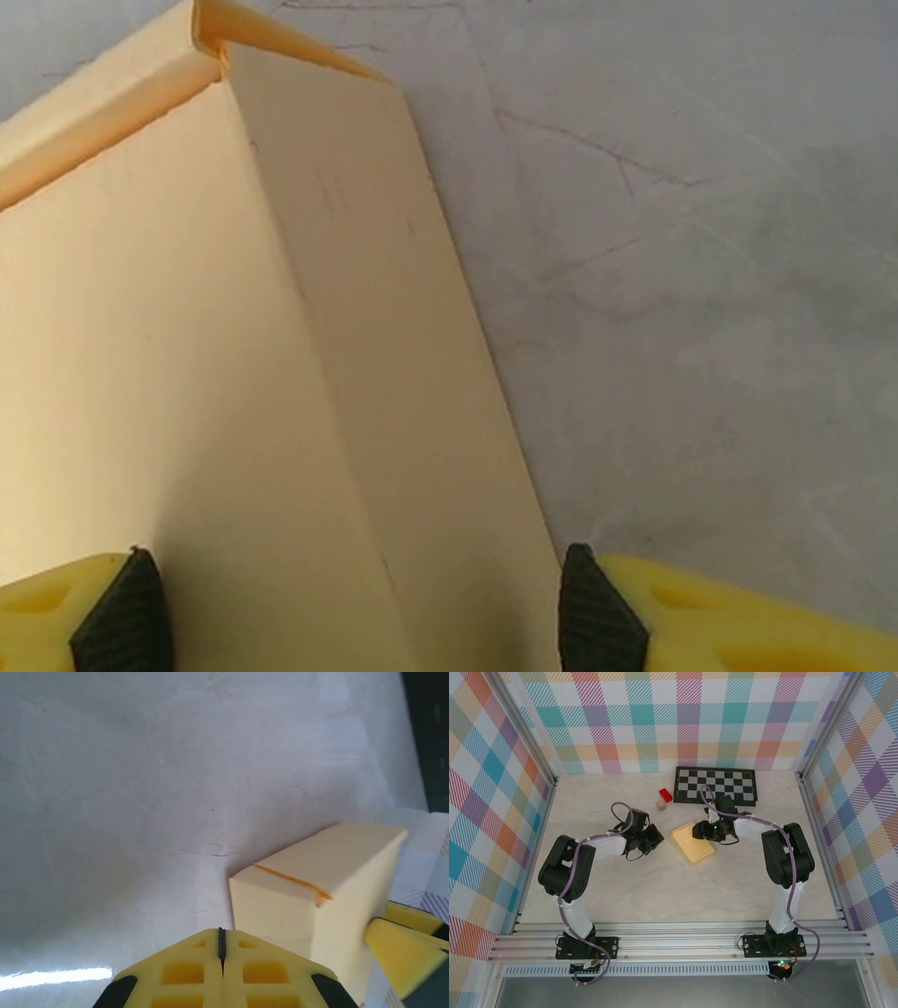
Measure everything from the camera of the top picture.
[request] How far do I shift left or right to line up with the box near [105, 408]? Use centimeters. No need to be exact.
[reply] left: 3
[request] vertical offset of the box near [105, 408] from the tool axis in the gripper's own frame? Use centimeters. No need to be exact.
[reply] up: 2
